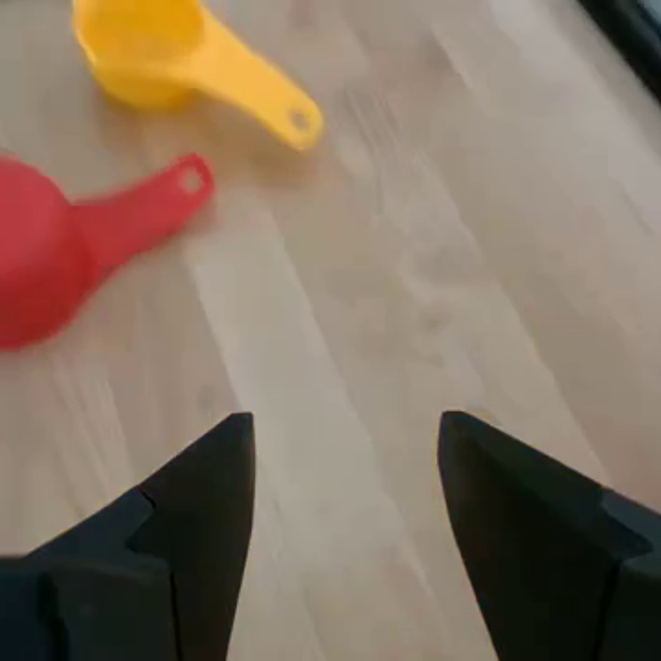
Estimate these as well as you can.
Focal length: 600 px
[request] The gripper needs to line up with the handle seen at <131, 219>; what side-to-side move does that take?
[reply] 8 cm to the left.
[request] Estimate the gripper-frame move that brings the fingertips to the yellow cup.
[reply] 7 cm to the left, 8 cm up, 24 cm forward.
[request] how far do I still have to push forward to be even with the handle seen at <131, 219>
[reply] About 18 cm.
